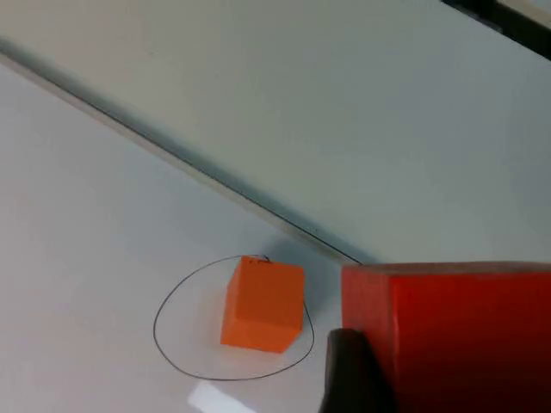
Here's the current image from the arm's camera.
Q1. How far does the red cube at 456,336 sit from the orange cube at 263,305, in m? Just the number.
A1. 0.263

Q2. Depth reading at the red cube at 456,336, in m? Just the number.
A2. 0.102

Q3. Depth estimate for the orange cube at 263,305, please. Use m. Just the number.
A3. 0.358

Q4. Is pixel 121,160 more in the foreground than pixel 49,361?
A4. No.

Q5. Estimate the distance from the camera to pixel 263,379. Use m. Just the number.
A5. 0.393

